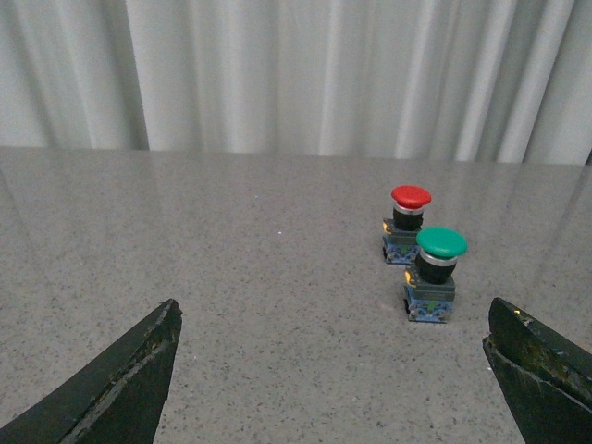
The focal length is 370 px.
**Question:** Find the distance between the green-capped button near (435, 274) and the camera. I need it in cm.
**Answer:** About 27.6 centimetres.

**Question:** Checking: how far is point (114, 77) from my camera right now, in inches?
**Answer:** About 25.2 inches.

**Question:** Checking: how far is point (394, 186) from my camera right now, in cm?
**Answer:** About 55.2 centimetres.

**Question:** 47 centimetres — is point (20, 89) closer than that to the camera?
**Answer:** No.

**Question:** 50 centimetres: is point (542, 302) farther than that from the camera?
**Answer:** No.

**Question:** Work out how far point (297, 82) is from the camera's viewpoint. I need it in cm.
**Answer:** About 64.1 centimetres.

